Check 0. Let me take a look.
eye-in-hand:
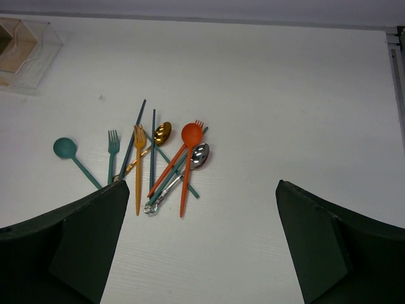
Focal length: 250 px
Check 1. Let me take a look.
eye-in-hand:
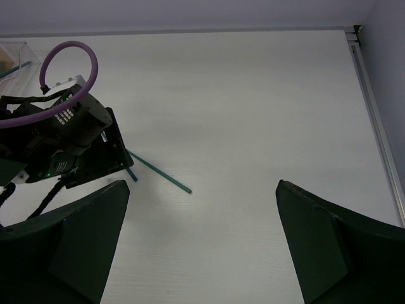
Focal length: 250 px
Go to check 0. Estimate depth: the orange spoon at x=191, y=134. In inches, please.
~18.8 inches.
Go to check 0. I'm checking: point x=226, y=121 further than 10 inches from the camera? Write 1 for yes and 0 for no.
1
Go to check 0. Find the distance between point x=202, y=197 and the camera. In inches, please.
~17.5 inches.
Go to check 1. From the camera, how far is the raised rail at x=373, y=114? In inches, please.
~20.3 inches.
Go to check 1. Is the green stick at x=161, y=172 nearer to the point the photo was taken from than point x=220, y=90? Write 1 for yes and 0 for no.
1
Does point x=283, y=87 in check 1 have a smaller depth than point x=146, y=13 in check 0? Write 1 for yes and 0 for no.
1
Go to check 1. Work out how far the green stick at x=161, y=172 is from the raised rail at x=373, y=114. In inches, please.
~17.8 inches.
